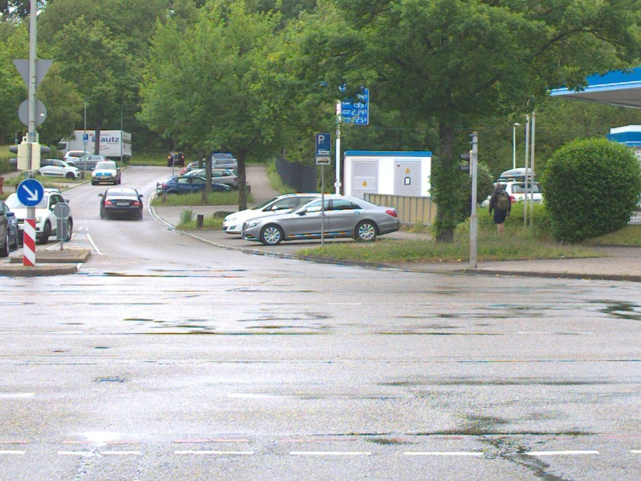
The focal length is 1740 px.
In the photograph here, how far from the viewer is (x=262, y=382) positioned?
15145 mm

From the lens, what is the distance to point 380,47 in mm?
42044

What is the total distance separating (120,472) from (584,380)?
631 centimetres

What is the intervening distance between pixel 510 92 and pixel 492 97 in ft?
2.47

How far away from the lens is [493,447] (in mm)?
11260

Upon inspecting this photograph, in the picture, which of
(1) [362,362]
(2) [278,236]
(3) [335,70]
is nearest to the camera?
(1) [362,362]

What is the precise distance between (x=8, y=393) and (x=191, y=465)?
393 centimetres

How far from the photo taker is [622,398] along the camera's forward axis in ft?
45.9

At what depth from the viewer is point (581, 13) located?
42216 millimetres

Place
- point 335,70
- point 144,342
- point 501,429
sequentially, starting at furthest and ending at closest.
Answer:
1. point 335,70
2. point 144,342
3. point 501,429

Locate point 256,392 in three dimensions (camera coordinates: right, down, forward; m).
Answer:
(-0.52, 1.22, 14.15)

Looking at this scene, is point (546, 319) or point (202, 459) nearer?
point (202, 459)

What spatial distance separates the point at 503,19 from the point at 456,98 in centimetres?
473

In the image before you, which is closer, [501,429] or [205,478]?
[205,478]

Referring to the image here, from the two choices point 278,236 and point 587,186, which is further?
point 278,236

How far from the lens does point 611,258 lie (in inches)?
1652

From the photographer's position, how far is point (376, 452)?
11000mm

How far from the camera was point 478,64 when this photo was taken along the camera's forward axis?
43.2 metres

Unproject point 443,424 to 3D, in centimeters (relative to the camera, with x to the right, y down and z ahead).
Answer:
(86, 128, 1227)

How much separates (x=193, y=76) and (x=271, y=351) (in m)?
50.8

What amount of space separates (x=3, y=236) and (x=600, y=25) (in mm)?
15629

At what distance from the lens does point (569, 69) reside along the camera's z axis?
151 feet

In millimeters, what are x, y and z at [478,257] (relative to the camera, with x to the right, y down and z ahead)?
(3878, 412, 42848)
